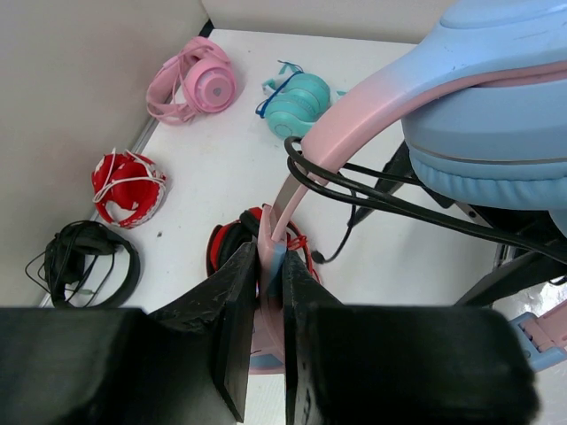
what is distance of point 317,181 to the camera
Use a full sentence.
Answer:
Along the camera's viewing axis, point 317,181 is 10.6 centimeters out.
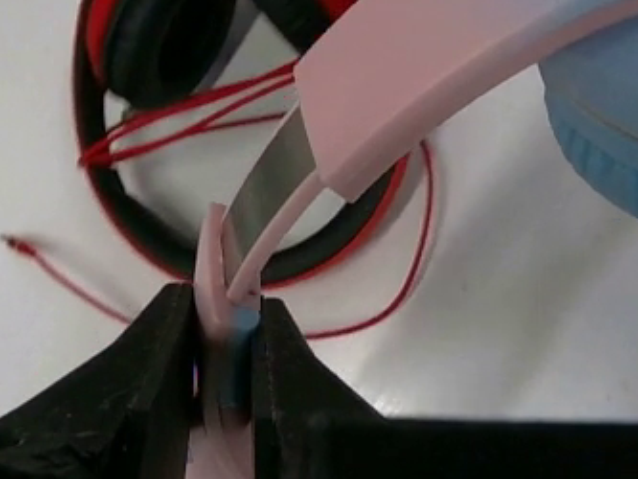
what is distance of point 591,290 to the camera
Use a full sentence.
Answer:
Along the camera's viewing axis, point 591,290 is 34.6 centimeters out.
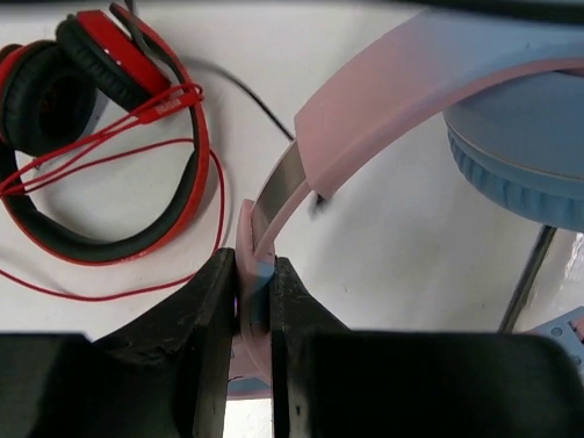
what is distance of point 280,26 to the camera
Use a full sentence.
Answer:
Along the camera's viewing axis, point 280,26 is 37.3 centimeters out.
